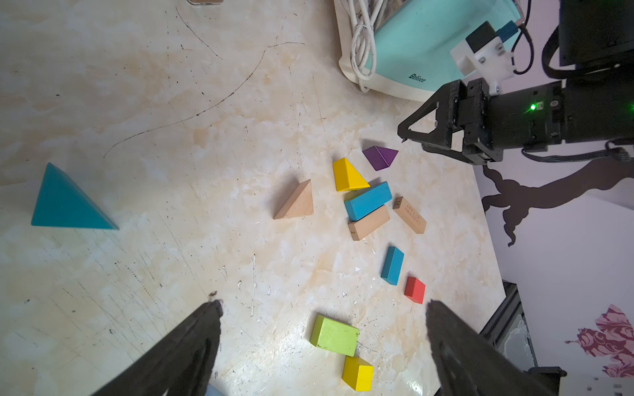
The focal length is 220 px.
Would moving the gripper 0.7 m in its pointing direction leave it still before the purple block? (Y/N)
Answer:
N
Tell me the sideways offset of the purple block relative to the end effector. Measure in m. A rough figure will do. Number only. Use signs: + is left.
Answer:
-0.10
